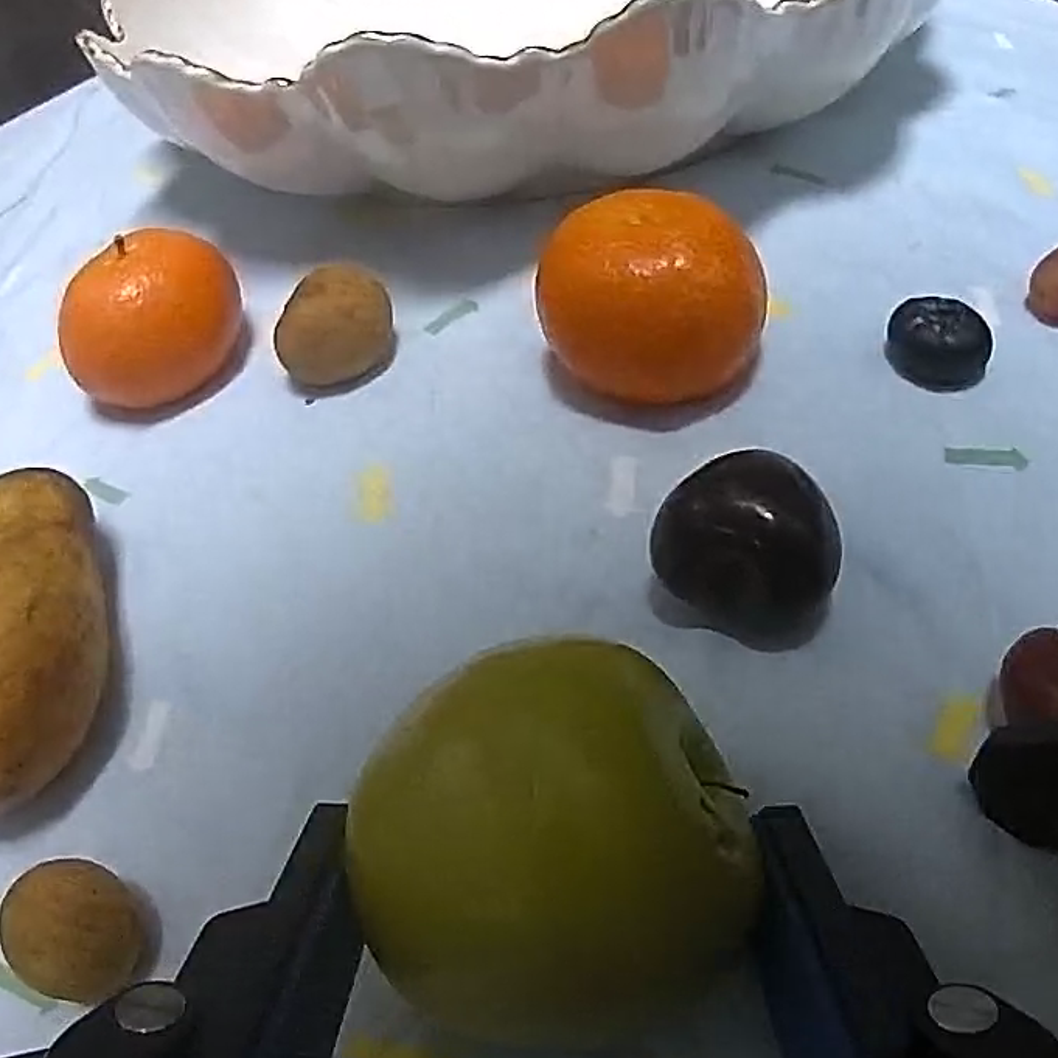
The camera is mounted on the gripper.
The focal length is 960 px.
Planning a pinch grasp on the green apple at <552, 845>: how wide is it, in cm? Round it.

4 cm

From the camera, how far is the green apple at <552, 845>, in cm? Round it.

9 cm

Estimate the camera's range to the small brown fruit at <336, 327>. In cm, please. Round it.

20 cm

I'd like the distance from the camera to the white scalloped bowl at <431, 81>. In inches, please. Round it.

7 in

